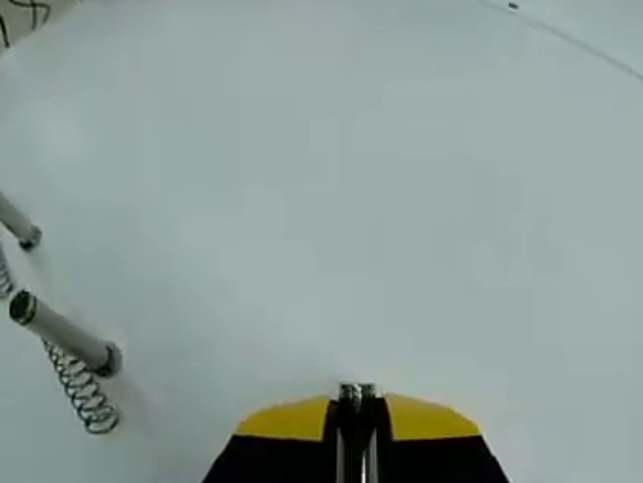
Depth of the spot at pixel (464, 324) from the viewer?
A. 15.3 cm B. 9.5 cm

A

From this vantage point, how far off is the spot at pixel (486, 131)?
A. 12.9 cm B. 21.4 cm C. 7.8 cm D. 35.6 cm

B

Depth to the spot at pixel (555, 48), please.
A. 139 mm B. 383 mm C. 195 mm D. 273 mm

D

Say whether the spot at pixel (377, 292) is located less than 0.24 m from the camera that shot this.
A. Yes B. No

A

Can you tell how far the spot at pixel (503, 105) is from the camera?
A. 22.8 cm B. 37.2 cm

A

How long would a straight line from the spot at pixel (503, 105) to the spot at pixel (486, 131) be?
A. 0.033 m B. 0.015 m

A

